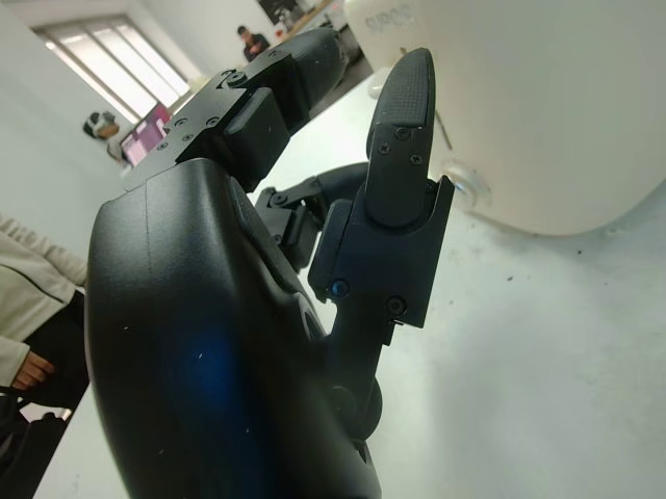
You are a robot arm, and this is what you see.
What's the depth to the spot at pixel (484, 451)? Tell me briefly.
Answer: Approximately 5.1 in.
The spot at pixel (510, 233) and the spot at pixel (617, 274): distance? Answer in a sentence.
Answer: The distance is about 2.2 in.
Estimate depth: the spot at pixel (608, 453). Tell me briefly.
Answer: About 4.2 in.
